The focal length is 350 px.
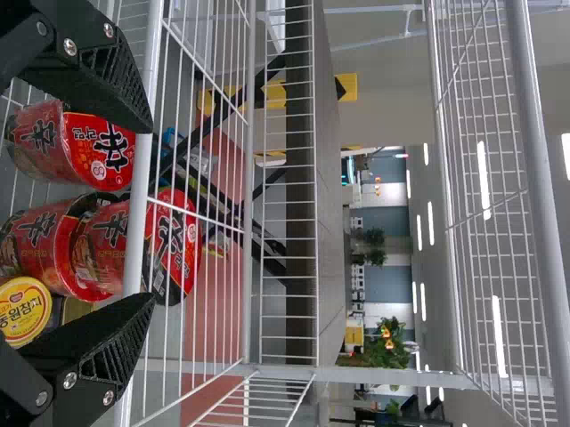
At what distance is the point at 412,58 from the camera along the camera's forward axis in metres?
1.52

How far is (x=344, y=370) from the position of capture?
17.44 inches

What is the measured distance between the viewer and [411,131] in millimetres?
1984

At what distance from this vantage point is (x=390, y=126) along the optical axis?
195.1cm

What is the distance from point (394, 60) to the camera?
1.54 m

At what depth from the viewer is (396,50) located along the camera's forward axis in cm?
151.2

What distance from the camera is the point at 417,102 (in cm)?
170.2

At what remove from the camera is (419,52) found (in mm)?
1494
